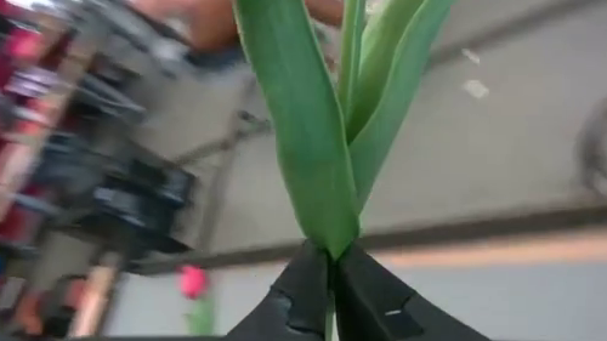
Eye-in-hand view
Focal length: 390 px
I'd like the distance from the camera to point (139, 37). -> 342 centimeters
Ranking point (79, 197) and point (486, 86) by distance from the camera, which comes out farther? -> point (79, 197)
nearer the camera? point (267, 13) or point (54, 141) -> point (267, 13)
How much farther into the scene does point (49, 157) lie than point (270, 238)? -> 165 centimeters
